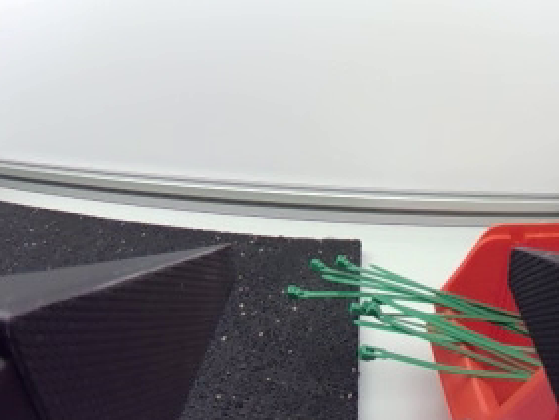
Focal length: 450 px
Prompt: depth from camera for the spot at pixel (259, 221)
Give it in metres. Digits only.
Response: 0.621

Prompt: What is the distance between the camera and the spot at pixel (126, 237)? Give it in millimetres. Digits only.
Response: 540

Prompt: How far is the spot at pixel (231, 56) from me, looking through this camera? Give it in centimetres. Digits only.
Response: 60.7

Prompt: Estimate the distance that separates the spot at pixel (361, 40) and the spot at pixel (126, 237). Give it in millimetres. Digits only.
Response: 396

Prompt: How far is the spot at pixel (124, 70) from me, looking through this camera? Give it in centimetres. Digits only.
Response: 64.6

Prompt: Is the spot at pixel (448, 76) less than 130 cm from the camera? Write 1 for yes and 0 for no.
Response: 1

